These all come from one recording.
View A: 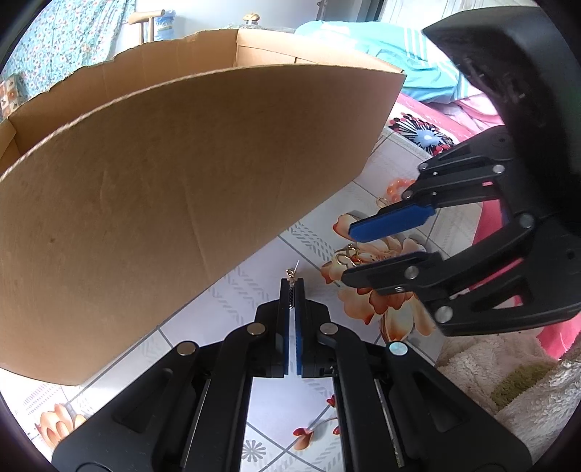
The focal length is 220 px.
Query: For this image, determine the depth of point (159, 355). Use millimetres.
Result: 92 millimeters
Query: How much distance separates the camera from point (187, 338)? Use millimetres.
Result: 102 millimeters
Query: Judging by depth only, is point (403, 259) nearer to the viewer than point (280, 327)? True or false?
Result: false
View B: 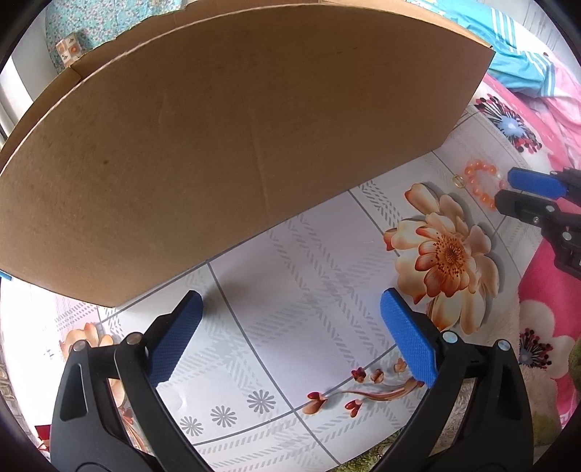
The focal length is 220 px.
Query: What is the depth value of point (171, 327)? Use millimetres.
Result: 77 millimeters
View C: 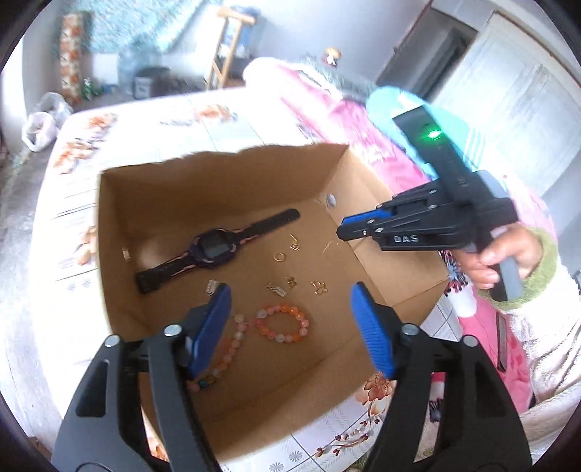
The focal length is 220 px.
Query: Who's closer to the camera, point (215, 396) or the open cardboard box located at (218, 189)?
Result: point (215, 396)
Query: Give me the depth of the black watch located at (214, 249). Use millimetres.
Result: 245 millimeters
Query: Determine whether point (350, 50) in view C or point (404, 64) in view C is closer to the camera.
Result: point (350, 50) in view C
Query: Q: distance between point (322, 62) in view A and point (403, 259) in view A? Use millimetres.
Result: 183 millimeters
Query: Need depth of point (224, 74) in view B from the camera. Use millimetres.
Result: 39 millimeters
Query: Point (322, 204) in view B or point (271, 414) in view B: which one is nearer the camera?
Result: point (271, 414) in view B
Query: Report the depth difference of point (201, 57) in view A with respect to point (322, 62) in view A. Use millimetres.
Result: 26 millimeters
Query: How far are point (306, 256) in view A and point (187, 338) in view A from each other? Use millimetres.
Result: 91 millimeters
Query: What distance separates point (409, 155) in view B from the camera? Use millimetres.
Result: 143 millimeters
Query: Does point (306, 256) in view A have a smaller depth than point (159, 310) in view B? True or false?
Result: false
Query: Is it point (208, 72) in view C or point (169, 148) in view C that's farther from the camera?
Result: point (208, 72) in view C
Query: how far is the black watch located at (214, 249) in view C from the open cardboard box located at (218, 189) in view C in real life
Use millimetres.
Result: 68 millimeters
